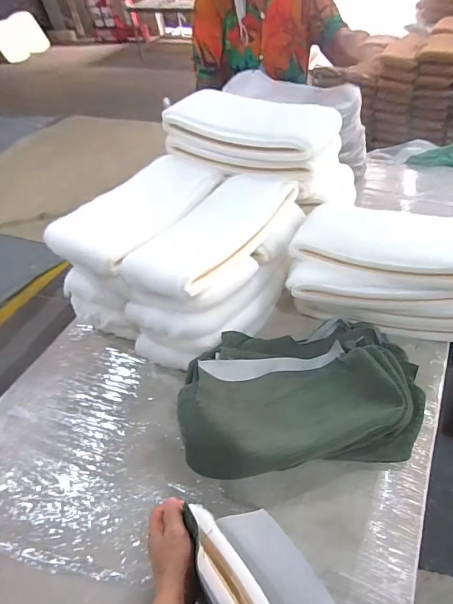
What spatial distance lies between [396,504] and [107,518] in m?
0.553

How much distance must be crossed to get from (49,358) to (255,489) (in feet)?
2.297

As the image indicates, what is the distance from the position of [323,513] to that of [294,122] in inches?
38.02

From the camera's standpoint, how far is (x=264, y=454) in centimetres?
70.2

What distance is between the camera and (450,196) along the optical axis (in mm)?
1489

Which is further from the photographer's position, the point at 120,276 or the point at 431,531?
the point at 431,531

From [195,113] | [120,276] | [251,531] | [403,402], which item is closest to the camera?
[251,531]

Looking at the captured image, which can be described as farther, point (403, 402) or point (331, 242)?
point (331, 242)

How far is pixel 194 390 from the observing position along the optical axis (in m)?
0.781

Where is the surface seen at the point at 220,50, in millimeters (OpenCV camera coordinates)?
(11, -867, 1767)

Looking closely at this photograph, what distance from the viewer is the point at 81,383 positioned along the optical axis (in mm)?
1066

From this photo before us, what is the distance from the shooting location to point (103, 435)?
0.919 metres

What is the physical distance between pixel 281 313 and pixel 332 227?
0.912 feet

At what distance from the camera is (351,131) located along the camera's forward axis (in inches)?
60.38

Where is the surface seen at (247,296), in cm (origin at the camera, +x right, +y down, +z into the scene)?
(5.7, -0.4, 101.2)

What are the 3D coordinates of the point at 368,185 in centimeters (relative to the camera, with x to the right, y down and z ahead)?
(57.4, -44.5, 169.6)

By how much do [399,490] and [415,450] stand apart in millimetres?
98

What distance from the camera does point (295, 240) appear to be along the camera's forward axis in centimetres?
102.4

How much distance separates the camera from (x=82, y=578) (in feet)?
2.187

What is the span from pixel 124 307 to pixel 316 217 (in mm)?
514

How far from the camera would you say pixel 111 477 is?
0.831m

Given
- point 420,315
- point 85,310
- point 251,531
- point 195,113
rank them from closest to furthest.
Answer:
point 251,531, point 420,315, point 85,310, point 195,113
